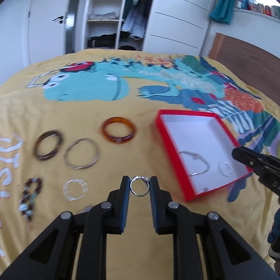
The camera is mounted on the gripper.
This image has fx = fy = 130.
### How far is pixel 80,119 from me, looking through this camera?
Depth: 30 cm.

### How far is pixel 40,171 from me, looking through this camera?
Depth: 19 cm.

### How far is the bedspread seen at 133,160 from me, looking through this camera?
Depth: 25 cm.

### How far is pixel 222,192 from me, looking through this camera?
Depth: 22 cm.

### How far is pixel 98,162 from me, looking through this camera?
Depth: 23 cm.

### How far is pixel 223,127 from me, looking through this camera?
Depth: 33 cm.

